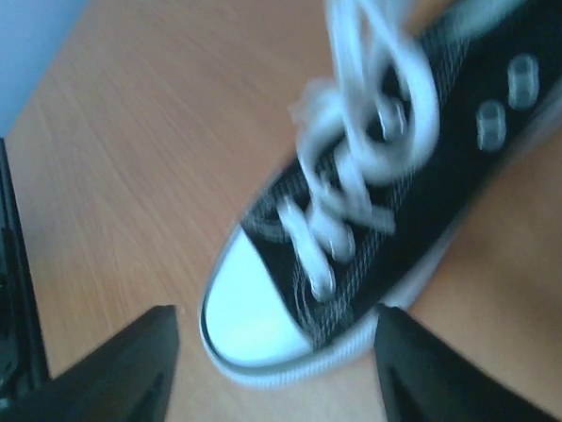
If pixel rows were numbered from the bottom of the photo upward, which of the white sole or the shoe would sit on a lower-numbered row?

the white sole

Turn this picture upside down. Is the white sole then on the left or right of the toe cap at (251, 329)?

left

Which direction, right or left, do you sweep the shoe to get it farther from the gripper, as the camera sees it?

right

Which horizontal direction in the image must a gripper holding the shoe go to deliver it to the toe cap at (251, 329), left or right?

left

